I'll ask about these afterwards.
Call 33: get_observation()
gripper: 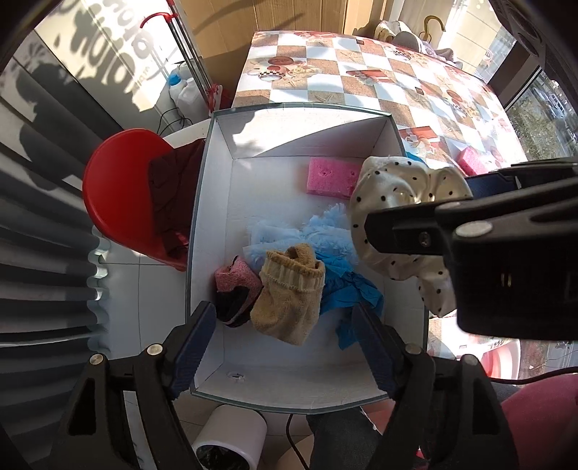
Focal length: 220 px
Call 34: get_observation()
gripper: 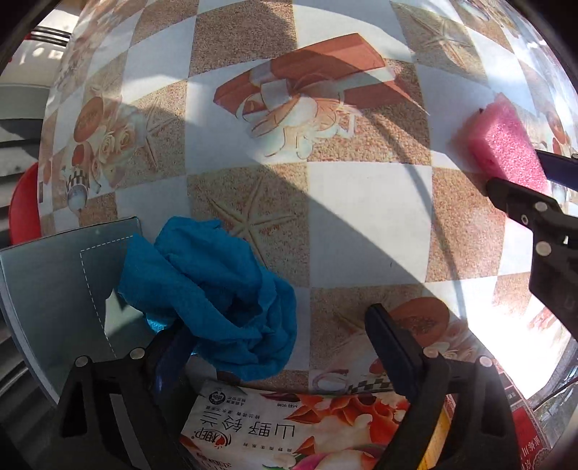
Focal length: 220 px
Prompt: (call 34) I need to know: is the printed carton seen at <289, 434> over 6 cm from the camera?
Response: Yes.

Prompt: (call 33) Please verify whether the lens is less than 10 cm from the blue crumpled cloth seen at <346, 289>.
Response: No.

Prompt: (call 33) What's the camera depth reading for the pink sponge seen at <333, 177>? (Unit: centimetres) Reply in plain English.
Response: I'd estimate 26.5 cm.

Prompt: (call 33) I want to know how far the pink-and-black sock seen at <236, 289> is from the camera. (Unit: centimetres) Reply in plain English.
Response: I'd say 20.7 cm.

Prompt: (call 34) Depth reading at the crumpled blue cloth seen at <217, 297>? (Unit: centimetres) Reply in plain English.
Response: 9.0 cm, roughly.

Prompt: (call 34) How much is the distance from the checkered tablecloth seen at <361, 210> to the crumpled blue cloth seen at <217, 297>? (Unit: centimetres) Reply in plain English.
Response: I get 7.8 cm.

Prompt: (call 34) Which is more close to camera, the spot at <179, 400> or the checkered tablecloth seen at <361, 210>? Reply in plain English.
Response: The checkered tablecloth seen at <361, 210>, I think.

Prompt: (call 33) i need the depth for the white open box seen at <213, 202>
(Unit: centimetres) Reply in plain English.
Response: The white open box seen at <213, 202> sits about 22.5 cm away.

